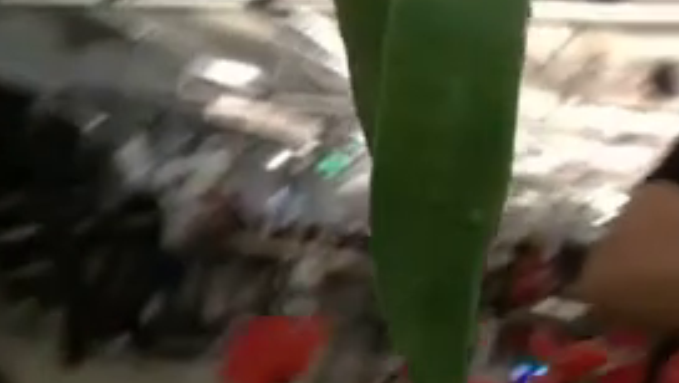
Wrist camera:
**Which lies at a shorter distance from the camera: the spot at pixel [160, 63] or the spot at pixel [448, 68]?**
spot at pixel [448, 68]

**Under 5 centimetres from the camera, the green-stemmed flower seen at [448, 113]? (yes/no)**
No

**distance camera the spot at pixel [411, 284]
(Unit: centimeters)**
10.5

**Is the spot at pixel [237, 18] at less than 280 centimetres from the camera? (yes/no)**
No

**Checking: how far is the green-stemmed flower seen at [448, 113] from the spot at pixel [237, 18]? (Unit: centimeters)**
521.9

